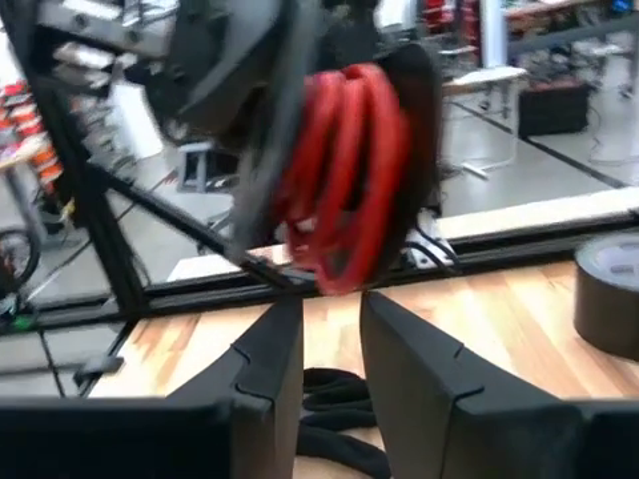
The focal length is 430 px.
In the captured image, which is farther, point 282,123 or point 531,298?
point 531,298

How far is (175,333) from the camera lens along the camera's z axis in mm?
562

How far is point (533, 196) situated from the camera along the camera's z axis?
271.9cm

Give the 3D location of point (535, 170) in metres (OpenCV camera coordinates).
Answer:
(1.494, -0.477, 3.073)

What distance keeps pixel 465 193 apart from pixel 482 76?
0.83 metres

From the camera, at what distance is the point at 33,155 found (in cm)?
315.9

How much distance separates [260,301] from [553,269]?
0.37m

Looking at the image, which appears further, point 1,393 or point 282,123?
point 1,393

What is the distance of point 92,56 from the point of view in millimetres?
175

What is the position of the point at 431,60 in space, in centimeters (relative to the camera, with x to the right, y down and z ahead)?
(2.5, -4.0, 9.7)

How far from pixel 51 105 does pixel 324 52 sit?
1.472 feet

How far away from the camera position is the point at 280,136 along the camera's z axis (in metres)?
0.10

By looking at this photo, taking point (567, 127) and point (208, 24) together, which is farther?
point (567, 127)

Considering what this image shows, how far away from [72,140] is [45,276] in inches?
116.97

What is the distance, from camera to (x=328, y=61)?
177 millimetres

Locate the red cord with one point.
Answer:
(342, 173)

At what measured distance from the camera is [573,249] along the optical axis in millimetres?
551

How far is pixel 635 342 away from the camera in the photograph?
0.38m
